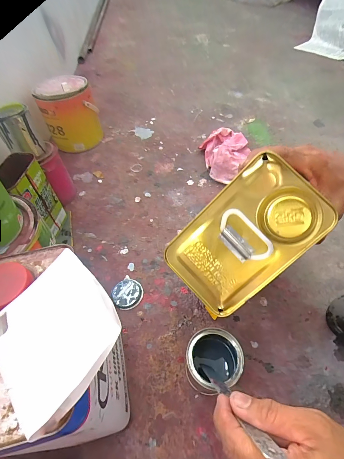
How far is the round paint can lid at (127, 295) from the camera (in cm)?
49.5
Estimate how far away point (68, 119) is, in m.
0.711
